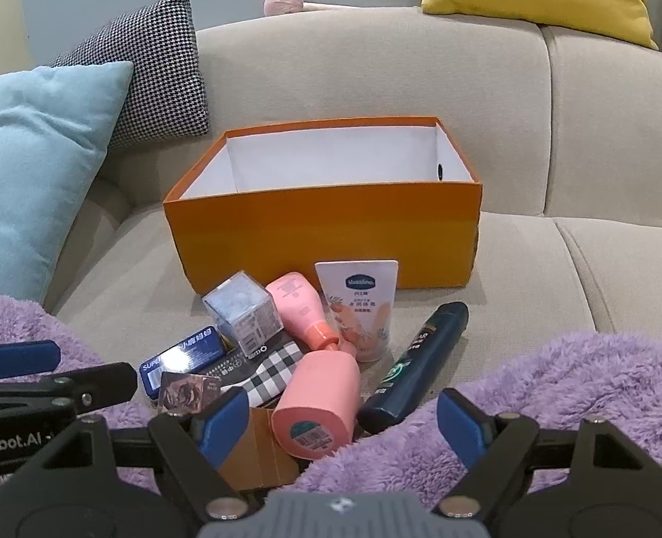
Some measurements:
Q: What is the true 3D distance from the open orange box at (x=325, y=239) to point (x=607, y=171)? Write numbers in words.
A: Forty-six centimetres
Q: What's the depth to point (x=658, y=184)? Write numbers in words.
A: Forty-seven centimetres
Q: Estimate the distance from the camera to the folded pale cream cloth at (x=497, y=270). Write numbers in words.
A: No folded pale cream cloth in view
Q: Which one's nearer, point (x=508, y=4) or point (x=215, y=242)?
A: Point (x=215, y=242)
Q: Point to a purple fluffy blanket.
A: (x=588, y=403)
